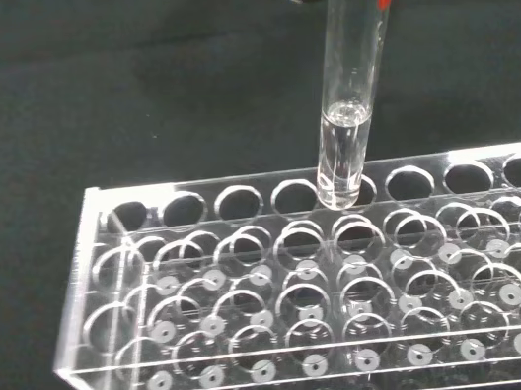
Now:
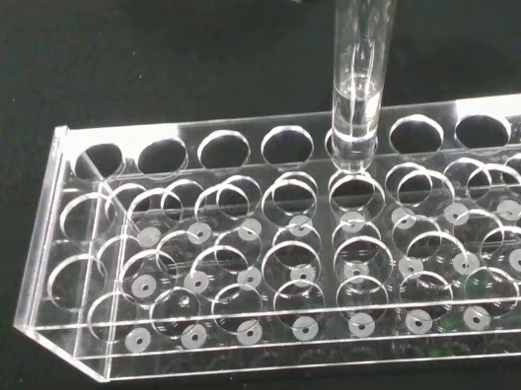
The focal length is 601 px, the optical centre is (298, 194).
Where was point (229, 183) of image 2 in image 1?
[243, 233]
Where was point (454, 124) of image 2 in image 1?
[442, 173]
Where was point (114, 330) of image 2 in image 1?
[138, 374]
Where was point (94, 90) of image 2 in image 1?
[111, 151]
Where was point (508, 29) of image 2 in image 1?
[488, 83]
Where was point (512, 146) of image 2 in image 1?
[495, 190]
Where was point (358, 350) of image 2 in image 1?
[365, 383]
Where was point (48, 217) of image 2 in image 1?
[82, 270]
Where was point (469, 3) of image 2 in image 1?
[451, 61]
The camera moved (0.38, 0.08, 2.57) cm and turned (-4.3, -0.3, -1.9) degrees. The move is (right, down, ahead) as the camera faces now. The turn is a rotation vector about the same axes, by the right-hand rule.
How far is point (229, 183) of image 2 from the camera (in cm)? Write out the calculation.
Same point in image 1: (243, 233)
Lens distortion: small
Corrected for the turn = (243, 233) rotated by (4.3, 0.3, 1.9) degrees = (246, 186)
Parallax in x = 246 - 229 = 17 px
Pixels from centre = 246 - 298 = -52 px
Depth = (focal length * move right - pixels from centre * move ahead) / parallax = (601 * 0.38 - (-52) * 2.57) / 17 = (228.38 - (-133.64)) / 17 = 362.02 / 17 = 21.3 cm
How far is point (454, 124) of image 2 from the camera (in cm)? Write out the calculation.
Same point in image 1: (442, 173)
Lens distortion: small
Corrected for the turn = (442, 173) rotated by (4.3, 0.3, 1.9) degrees = (447, 132)
Parallax in y = 132 - 124 = 8 px, too small to triangulate
Depth by eye ≈ 22.4 cm
